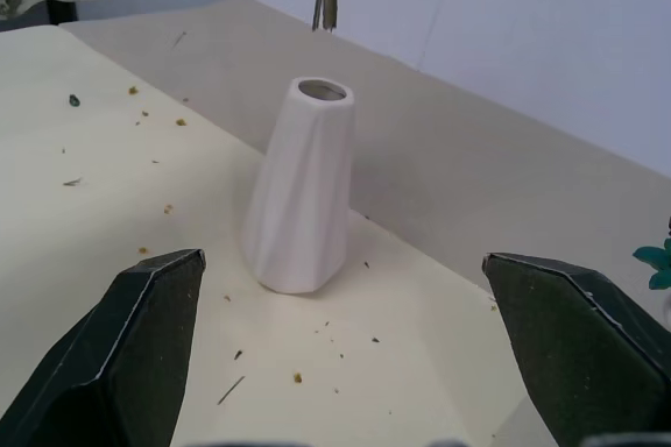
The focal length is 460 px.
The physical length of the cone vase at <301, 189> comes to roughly 150 mm.
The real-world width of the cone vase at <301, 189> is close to 63 mm.
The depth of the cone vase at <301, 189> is 292 mm.
